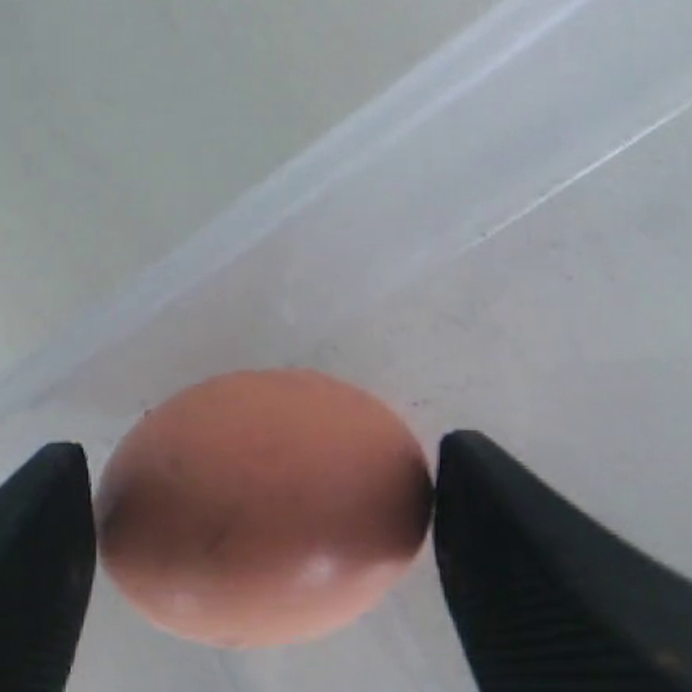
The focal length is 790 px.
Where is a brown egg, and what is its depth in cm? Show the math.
Position in the image: (265, 500)
Endpoints: (98, 515), (430, 501)
Size in pixels = √((430 - 98)² + (515 - 501)²) = 332 px
Real size ≈ 5.0 cm
Depth = focal length × real size / size in pixels = 790 × 5.0 / 332 = 11.9 cm
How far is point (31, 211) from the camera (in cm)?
19.6
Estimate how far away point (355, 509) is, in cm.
11.0
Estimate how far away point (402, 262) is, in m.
0.15
